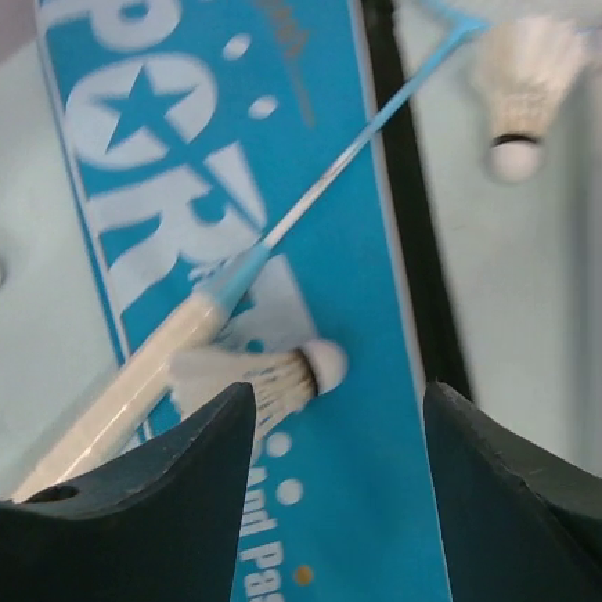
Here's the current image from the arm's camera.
Query: After a vertical cut through the gripper's center, which piece, left or right, should I keep to get rid of the white shuttlecock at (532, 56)?
Result: Left
Query: Which way should the gripper move sideways to back away from the white shuttlecock, right or left, from the camera's view?
Result: Left
